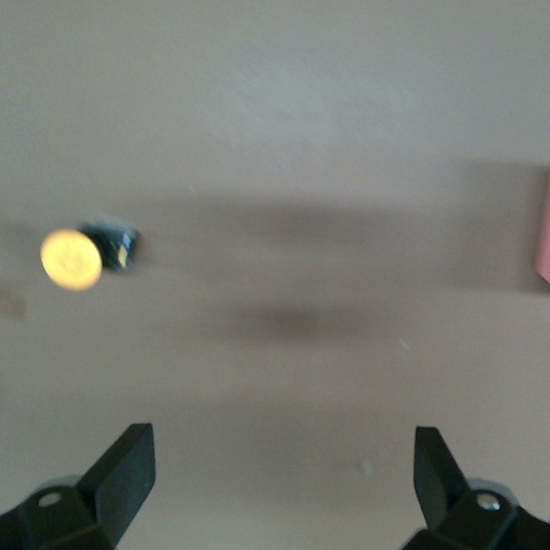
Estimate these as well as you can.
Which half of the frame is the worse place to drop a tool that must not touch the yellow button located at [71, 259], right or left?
left
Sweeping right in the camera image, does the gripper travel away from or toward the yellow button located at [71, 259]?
away from
